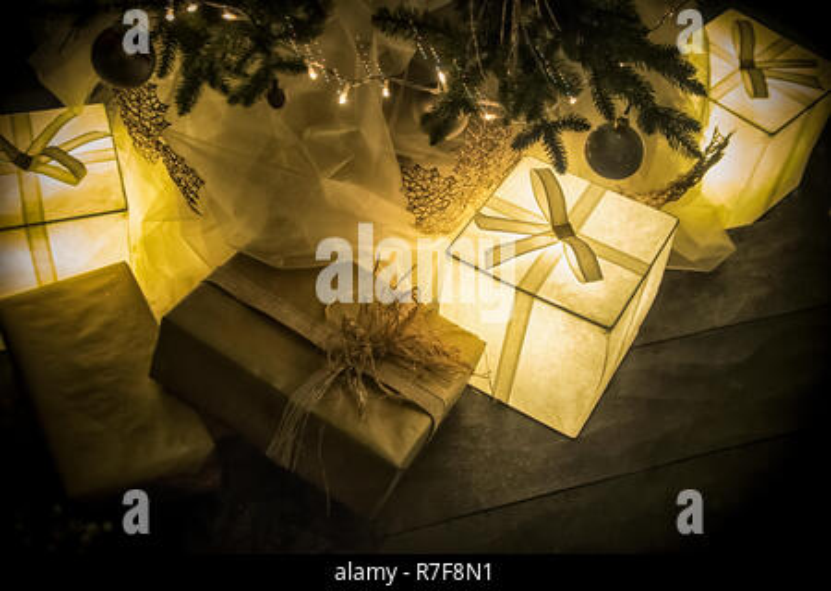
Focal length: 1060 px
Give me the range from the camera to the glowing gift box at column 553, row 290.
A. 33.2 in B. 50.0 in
B
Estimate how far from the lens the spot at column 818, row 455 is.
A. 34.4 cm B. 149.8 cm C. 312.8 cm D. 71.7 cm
B
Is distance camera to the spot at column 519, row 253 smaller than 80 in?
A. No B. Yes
B
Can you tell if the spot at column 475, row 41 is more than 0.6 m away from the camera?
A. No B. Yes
B
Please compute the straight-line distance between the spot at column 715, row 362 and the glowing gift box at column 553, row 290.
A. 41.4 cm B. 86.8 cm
A
